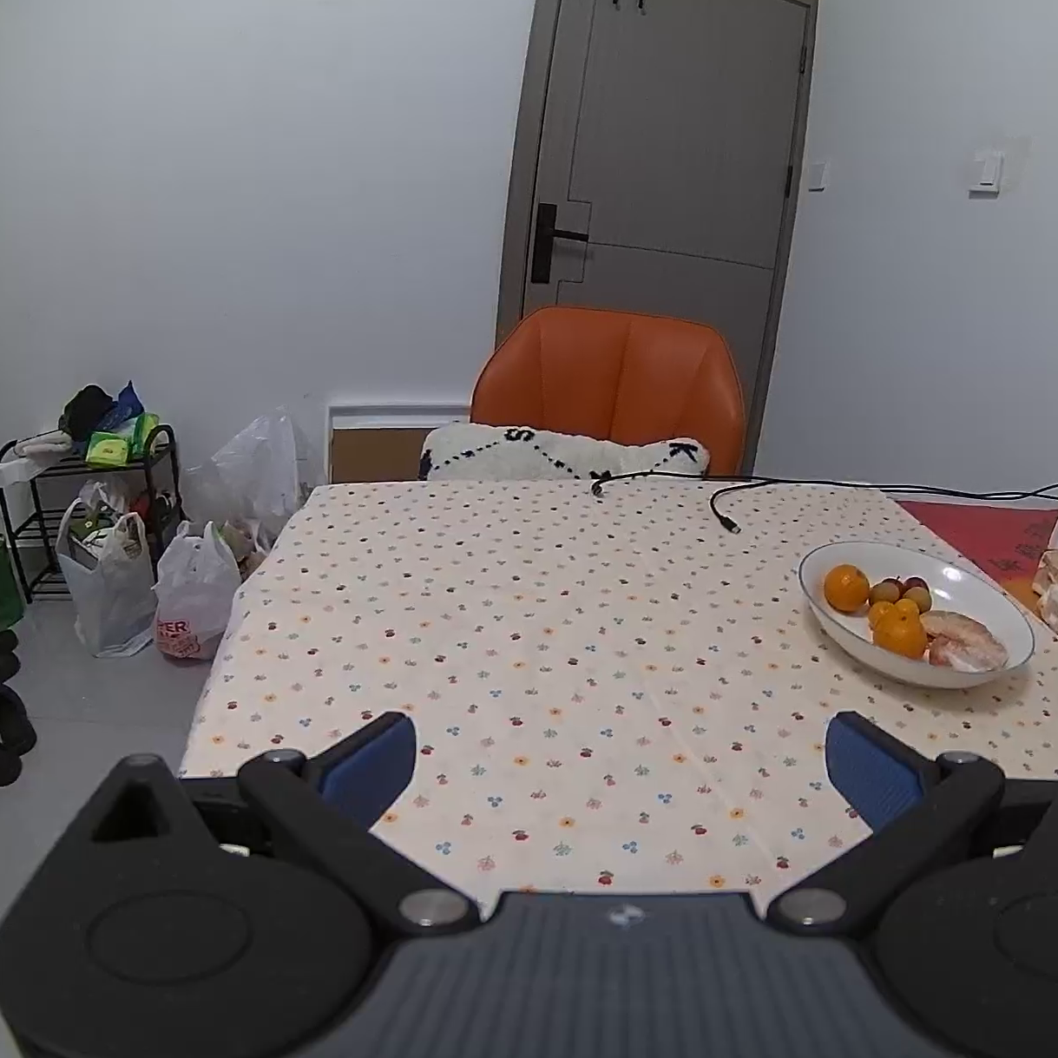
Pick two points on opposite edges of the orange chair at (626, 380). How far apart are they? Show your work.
Actual span ≈ 44.9 cm
Opposite edges: (494, 352), (747, 407)
Span in the image = sqrt((747 - 494)^2 + (407 - 352)^2) = 259 px
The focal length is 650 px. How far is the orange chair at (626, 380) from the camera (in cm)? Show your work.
Distance from the camera = focal length * actual span / span in the image = 650 * 44.9 / 259 = 112.7 cm
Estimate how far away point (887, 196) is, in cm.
135.5
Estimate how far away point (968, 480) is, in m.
1.229
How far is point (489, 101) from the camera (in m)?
1.422
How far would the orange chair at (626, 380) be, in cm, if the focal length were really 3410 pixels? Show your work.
Distance from the camera = focal length * actual span / span in the image = 3410 * 44.9 / 259 = 591.2 cm
